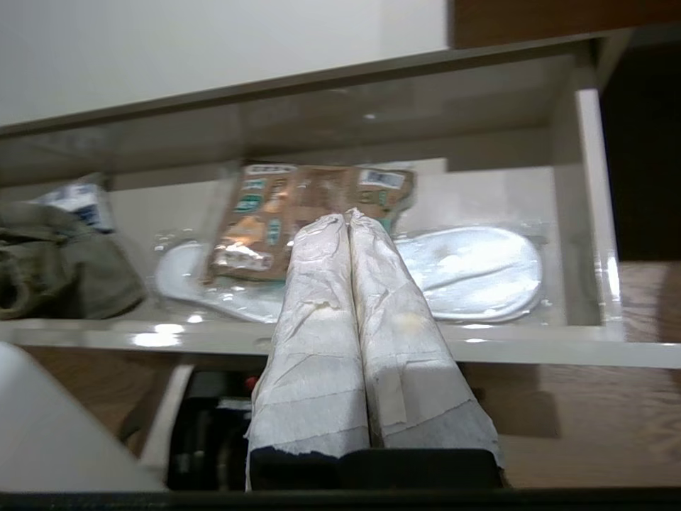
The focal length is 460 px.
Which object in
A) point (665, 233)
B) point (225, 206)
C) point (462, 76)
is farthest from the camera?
point (665, 233)

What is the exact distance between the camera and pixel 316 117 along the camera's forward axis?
0.574 metres

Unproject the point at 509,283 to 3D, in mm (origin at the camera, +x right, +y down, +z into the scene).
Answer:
(189, 32, 522)

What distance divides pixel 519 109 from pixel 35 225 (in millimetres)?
685

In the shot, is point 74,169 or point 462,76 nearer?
point 462,76

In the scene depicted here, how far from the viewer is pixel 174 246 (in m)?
0.667

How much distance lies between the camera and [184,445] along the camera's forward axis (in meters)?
0.751

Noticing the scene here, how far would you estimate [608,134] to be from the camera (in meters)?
0.944

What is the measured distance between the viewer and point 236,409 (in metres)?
0.765

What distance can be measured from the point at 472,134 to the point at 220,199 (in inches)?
14.43

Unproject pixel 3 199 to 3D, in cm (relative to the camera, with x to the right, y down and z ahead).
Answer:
(-64.9, -10.9, 82.5)

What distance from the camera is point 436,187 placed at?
0.614 meters

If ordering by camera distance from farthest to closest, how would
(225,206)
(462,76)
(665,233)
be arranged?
(665,233) → (225,206) → (462,76)

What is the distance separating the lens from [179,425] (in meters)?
0.758

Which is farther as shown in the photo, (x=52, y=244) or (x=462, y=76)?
(x=52, y=244)

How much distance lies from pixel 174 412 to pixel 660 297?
0.892m

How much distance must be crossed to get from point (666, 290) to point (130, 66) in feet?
3.123

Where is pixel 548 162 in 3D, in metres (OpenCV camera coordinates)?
(0.258, -0.115, 0.583)

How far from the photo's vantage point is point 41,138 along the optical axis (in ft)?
2.019

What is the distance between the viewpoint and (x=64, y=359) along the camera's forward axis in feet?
3.755

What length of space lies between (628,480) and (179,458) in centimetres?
77.2

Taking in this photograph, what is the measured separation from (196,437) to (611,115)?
1.014 meters

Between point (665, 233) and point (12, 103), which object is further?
point (665, 233)
